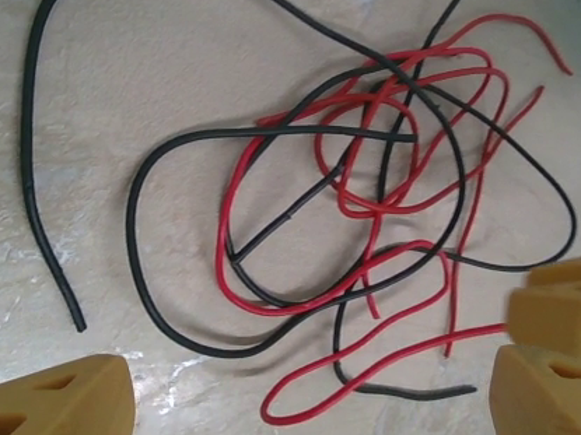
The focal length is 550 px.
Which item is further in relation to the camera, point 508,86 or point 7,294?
point 508,86

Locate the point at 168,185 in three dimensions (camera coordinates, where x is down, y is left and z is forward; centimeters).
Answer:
(-1.1, 4.2, 19.1)

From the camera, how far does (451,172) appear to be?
28.8cm

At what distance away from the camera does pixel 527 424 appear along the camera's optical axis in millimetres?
82

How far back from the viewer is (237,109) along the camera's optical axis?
203mm

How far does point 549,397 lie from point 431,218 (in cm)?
21.5

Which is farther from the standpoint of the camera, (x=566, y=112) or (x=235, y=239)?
(x=566, y=112)

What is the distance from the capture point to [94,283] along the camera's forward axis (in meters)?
0.181

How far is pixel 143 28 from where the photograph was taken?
0.577ft

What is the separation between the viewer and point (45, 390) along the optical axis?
0.265ft

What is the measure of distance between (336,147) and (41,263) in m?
0.125

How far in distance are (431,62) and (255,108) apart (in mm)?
109

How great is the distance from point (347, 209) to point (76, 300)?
11.1 cm

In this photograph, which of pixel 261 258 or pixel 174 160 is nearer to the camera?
pixel 174 160

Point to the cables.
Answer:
(380, 176)

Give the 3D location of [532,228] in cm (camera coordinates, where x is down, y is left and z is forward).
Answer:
(0.7, -15.6, 34.9)

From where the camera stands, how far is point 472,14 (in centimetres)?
28.0

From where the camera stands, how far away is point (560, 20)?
335mm

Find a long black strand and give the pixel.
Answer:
(28, 123)
